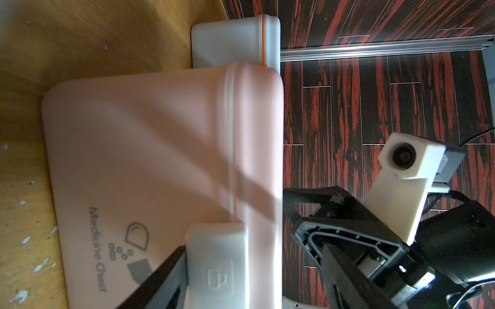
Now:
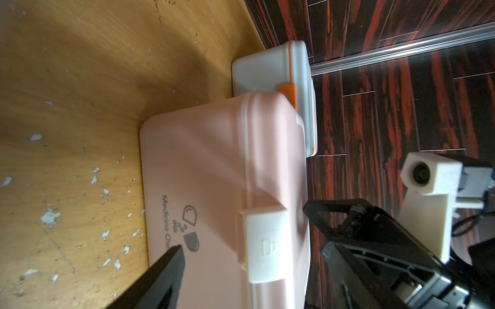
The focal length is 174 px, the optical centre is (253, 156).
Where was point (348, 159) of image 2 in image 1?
[305, 149]
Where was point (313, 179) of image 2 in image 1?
hidden
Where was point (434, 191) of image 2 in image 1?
moved
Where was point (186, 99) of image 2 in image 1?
[128, 64]
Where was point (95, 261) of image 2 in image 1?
out of view
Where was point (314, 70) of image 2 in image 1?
hidden
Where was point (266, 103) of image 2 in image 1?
[261, 81]
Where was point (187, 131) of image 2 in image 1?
[131, 111]
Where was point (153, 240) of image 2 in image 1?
[74, 272]
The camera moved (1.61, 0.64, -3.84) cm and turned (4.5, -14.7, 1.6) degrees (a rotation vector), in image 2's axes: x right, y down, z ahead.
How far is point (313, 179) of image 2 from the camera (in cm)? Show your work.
Match in image 1: hidden, so can't triangulate
Depth ≈ 70.6 cm
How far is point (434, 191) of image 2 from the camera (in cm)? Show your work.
Match in image 1: it moved, so can't triangulate
Depth ≈ 14.4 cm
